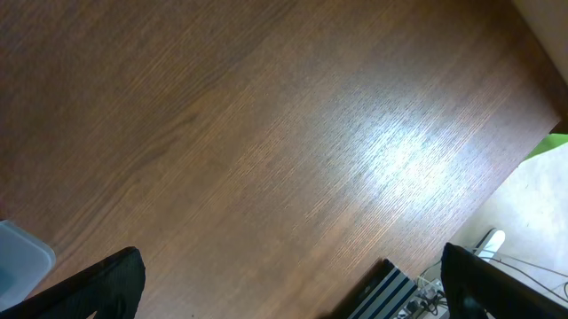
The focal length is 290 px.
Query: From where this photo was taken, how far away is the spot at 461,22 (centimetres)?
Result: Estimated at 36.5 centimetres.
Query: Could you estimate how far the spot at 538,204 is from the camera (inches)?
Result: The depth is 53.0 inches.
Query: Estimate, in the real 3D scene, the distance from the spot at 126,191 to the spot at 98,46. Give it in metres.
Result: Looks like 0.159 metres.
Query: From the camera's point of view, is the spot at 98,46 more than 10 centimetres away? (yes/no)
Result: Yes
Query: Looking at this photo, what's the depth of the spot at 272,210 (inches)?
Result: About 14.4 inches.
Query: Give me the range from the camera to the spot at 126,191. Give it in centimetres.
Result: That's 32.8 centimetres.
